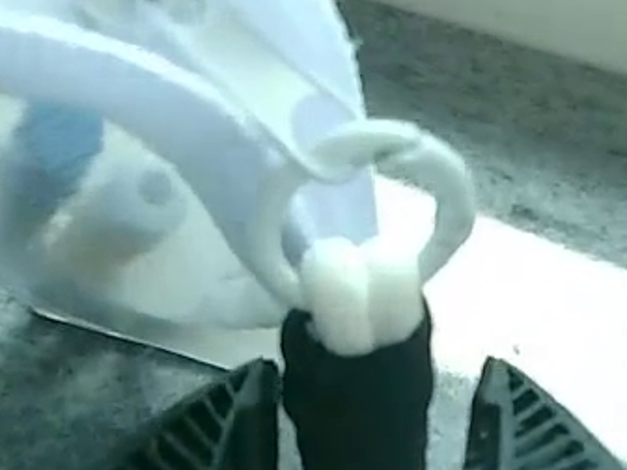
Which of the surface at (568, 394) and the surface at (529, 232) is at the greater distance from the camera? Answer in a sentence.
Between the surface at (529, 232) and the surface at (568, 394), the one that lies farther from the camera is the surface at (529, 232).
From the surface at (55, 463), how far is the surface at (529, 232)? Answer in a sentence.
A string stretched from the surface at (55, 463) to the surface at (529, 232) would measure 188mm.
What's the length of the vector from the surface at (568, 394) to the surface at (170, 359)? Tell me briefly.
Straight-line distance, the surface at (568, 394) to the surface at (170, 359): 125mm.
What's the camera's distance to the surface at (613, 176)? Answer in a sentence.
Looking through the camera, the surface at (613, 176) is about 354mm away.
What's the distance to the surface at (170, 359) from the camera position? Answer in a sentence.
Measured from the camera, the surface at (170, 359) is 267mm away.
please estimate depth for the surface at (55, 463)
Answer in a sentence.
The distance from the camera to the surface at (55, 463) is 237mm.
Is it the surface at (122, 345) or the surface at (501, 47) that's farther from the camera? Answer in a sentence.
Of the surface at (122, 345) and the surface at (501, 47), the one farther from the camera is the surface at (501, 47).
